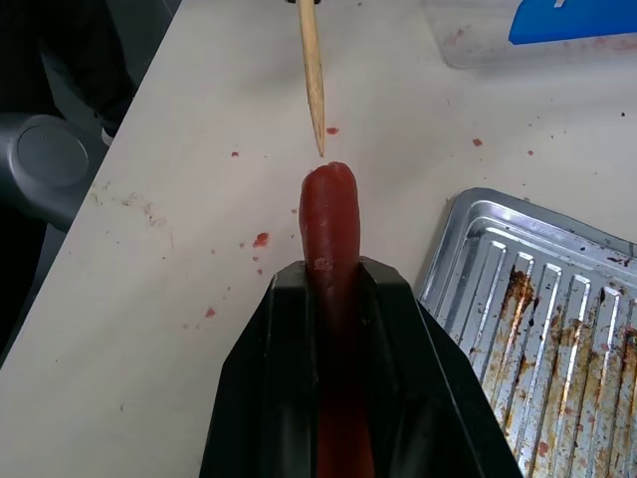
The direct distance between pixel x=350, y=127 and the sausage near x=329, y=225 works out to 13.3 centimeters.
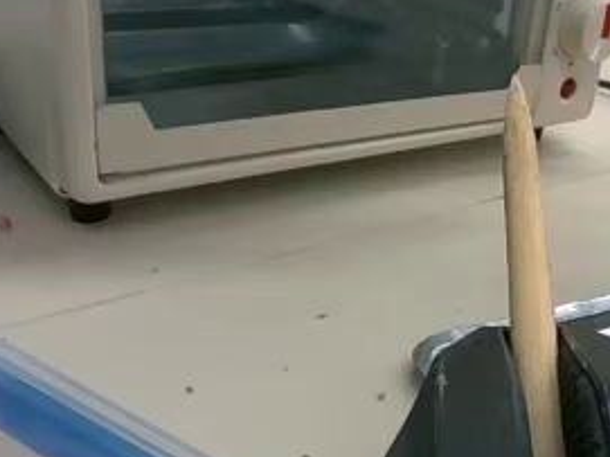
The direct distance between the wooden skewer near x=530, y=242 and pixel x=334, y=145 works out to 36.7 centimeters.
